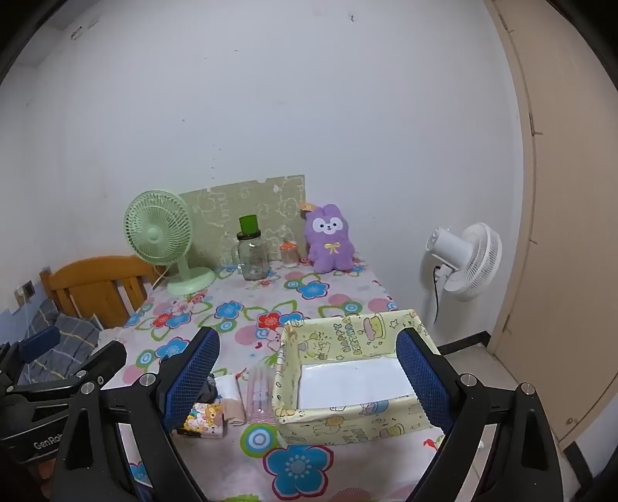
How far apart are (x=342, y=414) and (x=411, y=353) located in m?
0.141

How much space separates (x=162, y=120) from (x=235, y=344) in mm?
757

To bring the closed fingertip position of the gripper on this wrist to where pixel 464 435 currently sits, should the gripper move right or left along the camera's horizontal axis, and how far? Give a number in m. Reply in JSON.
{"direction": "right", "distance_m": 0.043}

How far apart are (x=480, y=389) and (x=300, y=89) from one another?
82.4cm

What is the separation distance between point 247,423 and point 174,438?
0.387ft

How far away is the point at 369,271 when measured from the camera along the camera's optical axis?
2.229 ft

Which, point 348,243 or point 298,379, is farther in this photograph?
point 348,243

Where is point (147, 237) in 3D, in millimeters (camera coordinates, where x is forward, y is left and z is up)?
(519, 418, 71)

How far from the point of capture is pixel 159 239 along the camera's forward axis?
0.532 m

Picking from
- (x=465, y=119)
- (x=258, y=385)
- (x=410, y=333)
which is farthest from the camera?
(x=465, y=119)

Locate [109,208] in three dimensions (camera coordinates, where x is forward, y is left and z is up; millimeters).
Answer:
(675, 773, 222)

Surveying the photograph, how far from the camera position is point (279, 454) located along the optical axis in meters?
0.227

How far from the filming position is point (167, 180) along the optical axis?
68.2 centimetres

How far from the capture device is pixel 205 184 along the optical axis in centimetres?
70.7

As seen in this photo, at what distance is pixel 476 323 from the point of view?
1.081m

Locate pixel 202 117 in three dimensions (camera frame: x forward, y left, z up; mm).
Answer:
(614, 341, 483)

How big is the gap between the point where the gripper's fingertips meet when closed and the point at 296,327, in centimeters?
20.9

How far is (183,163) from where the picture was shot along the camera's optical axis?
66.7 cm

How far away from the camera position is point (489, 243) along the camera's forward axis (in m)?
0.580

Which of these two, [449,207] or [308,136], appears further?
[449,207]

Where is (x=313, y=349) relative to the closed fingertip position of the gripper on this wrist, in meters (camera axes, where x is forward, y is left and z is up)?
(0.216, -0.009, -0.092)

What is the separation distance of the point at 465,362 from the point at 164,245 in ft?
5.014

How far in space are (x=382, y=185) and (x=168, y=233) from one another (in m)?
0.682

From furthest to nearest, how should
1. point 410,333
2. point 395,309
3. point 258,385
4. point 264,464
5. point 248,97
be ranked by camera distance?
point 248,97 → point 395,309 → point 258,385 → point 264,464 → point 410,333

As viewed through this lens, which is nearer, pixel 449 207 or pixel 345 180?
pixel 345 180

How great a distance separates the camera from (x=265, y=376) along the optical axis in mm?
335

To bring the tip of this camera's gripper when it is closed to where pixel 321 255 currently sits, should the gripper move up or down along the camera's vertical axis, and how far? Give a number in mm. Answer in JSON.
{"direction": "up", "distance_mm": 65}
